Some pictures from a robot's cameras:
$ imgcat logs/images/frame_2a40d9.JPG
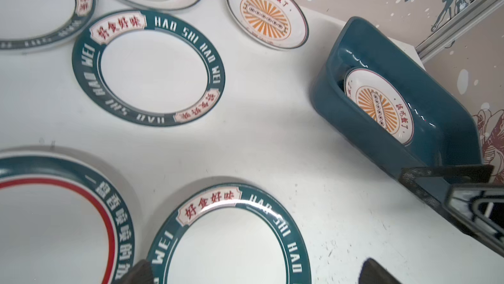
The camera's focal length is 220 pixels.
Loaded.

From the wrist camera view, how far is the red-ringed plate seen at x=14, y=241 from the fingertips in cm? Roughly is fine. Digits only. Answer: 23
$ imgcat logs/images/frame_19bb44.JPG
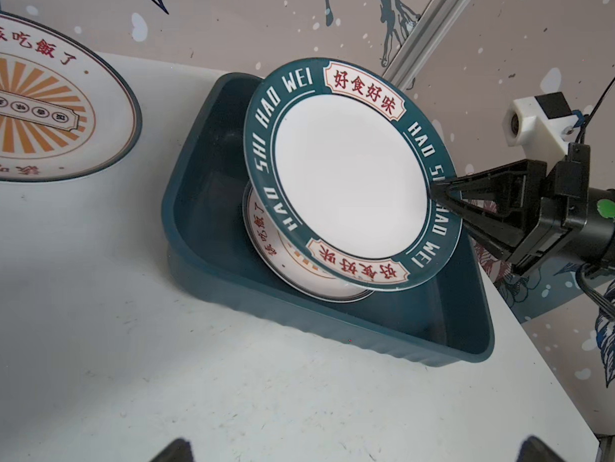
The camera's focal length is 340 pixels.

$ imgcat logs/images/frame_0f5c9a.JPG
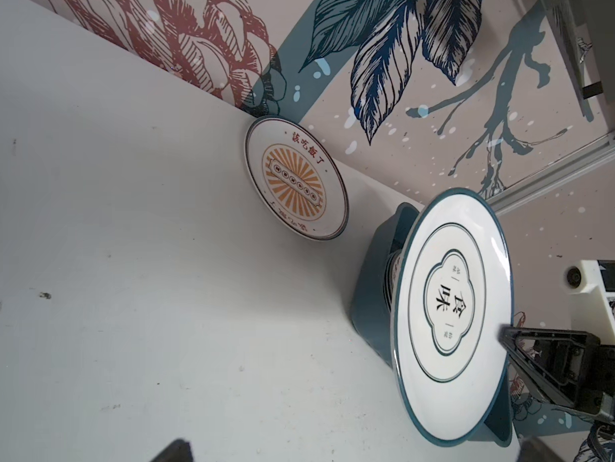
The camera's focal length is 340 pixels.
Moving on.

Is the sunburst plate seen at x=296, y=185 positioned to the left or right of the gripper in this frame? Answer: left
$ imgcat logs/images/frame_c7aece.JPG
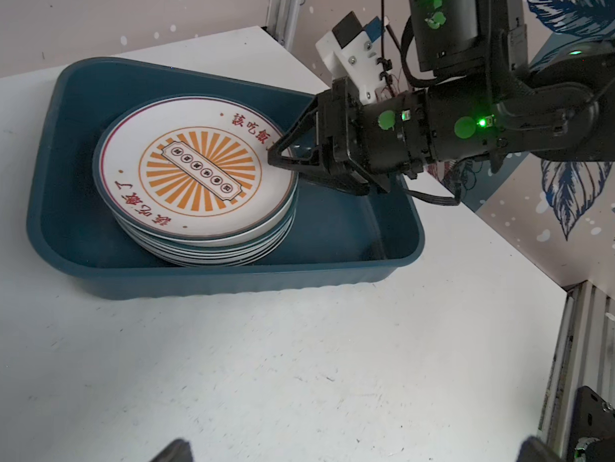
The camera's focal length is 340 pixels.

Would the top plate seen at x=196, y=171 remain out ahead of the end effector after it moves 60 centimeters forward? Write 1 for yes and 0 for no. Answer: 0
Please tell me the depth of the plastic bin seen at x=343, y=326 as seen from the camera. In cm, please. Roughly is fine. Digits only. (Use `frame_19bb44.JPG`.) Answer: 29
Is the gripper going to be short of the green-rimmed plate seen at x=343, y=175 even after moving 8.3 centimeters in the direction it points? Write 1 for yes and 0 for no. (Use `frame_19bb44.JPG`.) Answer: 1
